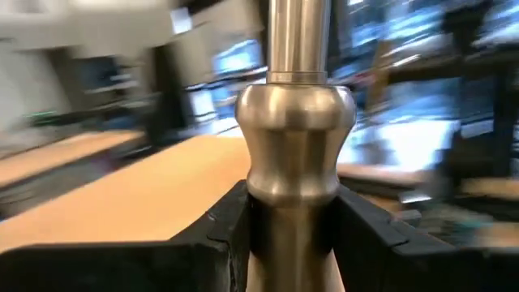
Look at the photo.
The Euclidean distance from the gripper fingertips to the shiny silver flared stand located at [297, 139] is 40mm.
